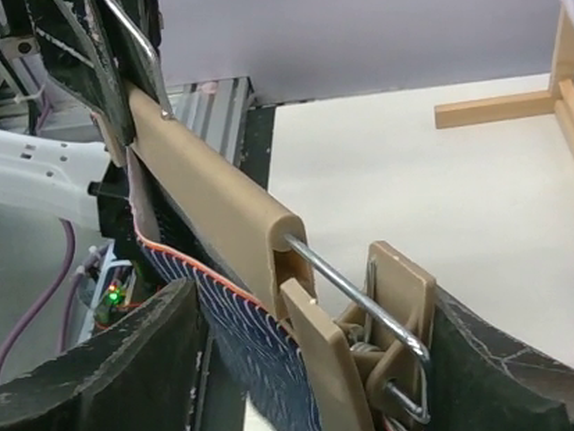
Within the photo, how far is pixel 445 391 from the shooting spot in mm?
107

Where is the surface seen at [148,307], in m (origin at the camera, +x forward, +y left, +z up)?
(0.120, 0.027, -0.018)

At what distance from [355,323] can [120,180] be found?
410 mm

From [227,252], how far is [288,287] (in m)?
0.039

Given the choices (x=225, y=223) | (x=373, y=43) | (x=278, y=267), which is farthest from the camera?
(x=373, y=43)

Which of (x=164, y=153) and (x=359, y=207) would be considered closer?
(x=164, y=153)

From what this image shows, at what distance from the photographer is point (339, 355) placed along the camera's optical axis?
115 mm

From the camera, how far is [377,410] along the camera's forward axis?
12.0cm

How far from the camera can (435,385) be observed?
4.45 inches

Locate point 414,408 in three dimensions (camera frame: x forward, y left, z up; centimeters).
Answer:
(11.9, -2.6, -3.9)

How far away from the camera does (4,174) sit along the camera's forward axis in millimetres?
501

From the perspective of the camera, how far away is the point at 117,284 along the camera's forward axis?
616 millimetres

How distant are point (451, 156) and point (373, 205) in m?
0.104

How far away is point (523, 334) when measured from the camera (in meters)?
0.495

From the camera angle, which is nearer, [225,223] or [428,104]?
[225,223]

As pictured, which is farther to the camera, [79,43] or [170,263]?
[79,43]

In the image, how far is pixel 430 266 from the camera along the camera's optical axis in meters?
0.558

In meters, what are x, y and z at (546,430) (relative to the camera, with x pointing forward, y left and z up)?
(0.061, -0.027, -0.022)

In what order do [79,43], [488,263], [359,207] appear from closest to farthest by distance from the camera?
[79,43]
[488,263]
[359,207]

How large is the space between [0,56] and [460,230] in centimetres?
63.0

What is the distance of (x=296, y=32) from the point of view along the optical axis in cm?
75.9

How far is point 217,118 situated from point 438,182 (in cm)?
29.8

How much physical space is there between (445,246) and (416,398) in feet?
1.522
